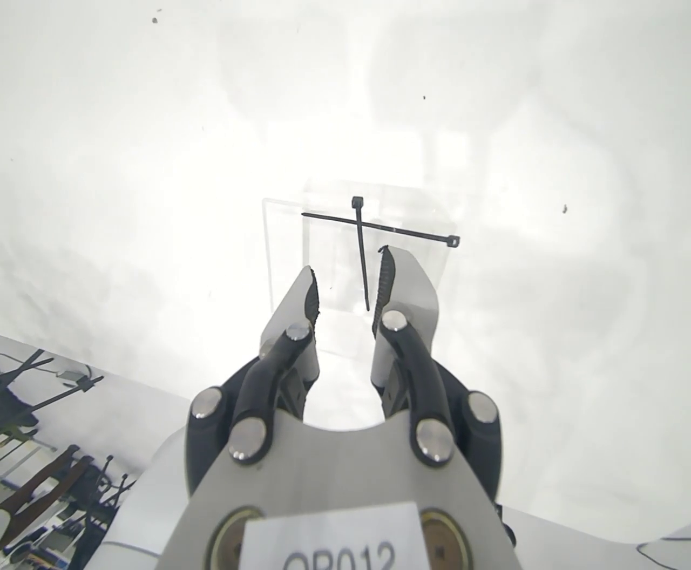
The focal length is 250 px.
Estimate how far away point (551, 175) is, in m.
0.123
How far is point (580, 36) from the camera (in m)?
0.099
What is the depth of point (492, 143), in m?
0.123
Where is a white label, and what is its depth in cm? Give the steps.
Pixel: (382, 537)
Edge pixels: (244, 536), (422, 536)
Size in the image = 422 - 244 = 178 px
Actual size ≈ 3.3 cm
Distance = focal length * actual size / size in the image = 250 * 3.3 / 178 = 4.6 cm
